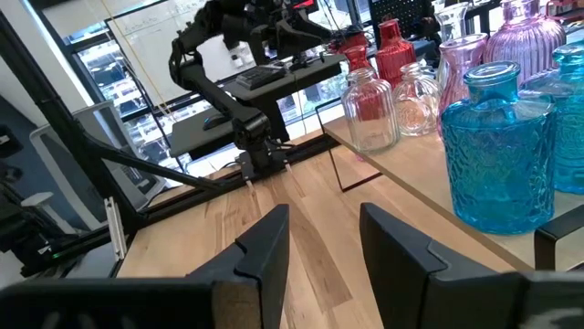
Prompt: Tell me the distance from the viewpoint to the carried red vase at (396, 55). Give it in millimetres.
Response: Along the camera's viewing axis, the carried red vase at (396, 55) is 441mm out.

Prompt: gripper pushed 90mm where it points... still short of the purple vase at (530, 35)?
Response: yes

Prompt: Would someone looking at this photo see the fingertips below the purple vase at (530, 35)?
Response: Yes.

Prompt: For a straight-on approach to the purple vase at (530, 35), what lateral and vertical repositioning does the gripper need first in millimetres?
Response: Getting the TCP in line with the purple vase at (530, 35) takes 191mm to the right and 71mm up.

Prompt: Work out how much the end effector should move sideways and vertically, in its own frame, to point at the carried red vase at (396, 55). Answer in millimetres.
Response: To center the carried red vase at (396, 55) on the tool axis, the gripper moves 135mm to the right and 54mm up.

